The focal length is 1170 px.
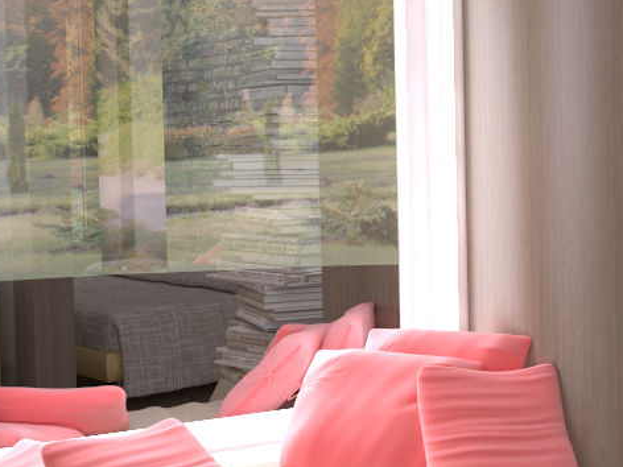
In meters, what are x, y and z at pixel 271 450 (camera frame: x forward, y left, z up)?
(2.90, 0.10, -0.53)

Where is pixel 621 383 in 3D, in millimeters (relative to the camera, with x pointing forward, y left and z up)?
(2546, -674, -326)

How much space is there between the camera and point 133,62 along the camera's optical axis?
9.01 ft

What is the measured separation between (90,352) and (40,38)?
28.7 inches

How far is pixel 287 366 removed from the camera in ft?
9.74

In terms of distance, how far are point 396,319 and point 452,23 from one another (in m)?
0.79

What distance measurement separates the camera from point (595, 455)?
104 inches

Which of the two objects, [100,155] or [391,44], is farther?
[391,44]

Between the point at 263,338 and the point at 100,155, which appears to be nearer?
the point at 100,155

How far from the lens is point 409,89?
3064 mm

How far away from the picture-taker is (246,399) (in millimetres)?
2924

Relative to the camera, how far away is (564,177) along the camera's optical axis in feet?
8.78

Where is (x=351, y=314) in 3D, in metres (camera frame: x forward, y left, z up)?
(3.05, -0.10, -0.21)

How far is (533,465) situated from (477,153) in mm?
835

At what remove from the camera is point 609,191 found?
254 centimetres

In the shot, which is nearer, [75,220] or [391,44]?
[75,220]

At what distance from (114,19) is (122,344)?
0.76 meters

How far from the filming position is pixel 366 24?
9.90 feet

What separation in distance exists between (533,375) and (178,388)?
33.3 inches

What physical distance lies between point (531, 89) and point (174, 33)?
2.82ft

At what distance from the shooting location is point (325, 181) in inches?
118
